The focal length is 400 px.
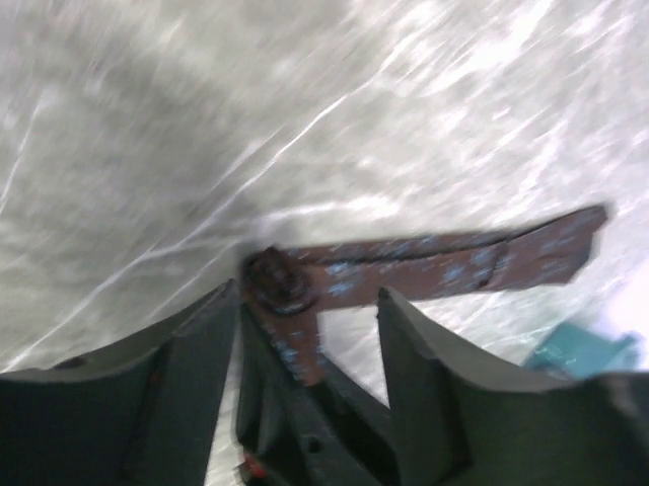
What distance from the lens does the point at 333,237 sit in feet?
0.82

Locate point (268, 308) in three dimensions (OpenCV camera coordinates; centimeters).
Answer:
(-2.8, 3.2, 20.3)

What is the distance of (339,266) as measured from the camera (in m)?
0.26

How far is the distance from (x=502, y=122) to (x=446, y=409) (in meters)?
0.27

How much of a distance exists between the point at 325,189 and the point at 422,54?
3.64 inches

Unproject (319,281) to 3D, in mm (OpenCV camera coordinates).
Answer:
(-2, 24, 260)

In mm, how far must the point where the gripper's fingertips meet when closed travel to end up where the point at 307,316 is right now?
48

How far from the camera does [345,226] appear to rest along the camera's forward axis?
25.0 cm

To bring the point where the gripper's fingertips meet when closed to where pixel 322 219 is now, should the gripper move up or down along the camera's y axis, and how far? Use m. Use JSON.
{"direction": "up", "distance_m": 0.033}

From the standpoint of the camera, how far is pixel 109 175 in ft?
0.53

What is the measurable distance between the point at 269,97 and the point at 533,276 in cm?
38.2

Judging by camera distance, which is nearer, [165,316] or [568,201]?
[165,316]

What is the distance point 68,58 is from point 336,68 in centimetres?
11.4

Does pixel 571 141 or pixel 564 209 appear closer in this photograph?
pixel 571 141

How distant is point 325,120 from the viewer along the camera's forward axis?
20.6 centimetres

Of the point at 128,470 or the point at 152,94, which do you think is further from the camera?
the point at 152,94

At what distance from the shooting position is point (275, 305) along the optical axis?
0.20 m

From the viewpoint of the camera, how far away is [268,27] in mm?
169

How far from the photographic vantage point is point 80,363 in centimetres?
7.5

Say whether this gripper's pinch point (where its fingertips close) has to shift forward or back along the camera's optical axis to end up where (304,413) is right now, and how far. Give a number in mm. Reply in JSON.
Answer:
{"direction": "forward", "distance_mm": 38}

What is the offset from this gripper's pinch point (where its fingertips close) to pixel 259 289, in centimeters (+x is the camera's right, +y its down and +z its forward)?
(-2.8, 0.5, 5.9)

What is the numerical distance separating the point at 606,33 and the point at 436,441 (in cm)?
36.7

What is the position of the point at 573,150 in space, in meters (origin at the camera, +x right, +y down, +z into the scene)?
(0.232, -0.088, 0.363)

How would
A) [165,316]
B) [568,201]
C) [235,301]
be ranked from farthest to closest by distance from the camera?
[568,201] > [165,316] > [235,301]

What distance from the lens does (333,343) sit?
0.30 metres

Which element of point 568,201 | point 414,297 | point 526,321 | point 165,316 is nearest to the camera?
point 165,316

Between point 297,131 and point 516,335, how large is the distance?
44.6 centimetres
